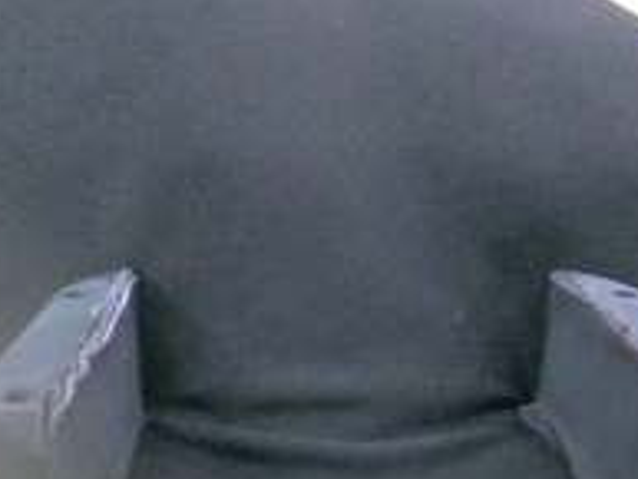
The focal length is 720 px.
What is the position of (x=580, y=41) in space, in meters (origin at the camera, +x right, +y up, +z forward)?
(0.042, 0.032, 0.120)

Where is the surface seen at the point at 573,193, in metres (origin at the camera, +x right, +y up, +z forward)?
(0.039, 0.007, 0.112)

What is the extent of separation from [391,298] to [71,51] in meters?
0.079

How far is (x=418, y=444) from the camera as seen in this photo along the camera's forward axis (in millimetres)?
102

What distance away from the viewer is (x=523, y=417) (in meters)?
0.109

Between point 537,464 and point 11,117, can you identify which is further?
point 11,117

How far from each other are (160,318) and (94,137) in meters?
0.036

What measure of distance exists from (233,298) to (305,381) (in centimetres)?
1.9

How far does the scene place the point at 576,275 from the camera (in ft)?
0.342

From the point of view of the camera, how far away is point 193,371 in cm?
11.7

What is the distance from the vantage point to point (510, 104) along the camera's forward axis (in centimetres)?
11.5

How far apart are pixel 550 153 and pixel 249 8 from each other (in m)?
0.058

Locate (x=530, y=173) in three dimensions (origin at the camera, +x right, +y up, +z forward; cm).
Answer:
(3.2, 1.0, 11.3)

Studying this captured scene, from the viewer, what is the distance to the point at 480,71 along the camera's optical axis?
0.387 ft

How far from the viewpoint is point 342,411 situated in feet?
0.350

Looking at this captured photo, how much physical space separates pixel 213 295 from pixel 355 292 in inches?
0.93

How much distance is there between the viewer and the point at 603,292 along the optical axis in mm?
95

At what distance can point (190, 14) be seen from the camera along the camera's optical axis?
133mm

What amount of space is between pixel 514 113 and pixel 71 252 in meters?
0.078
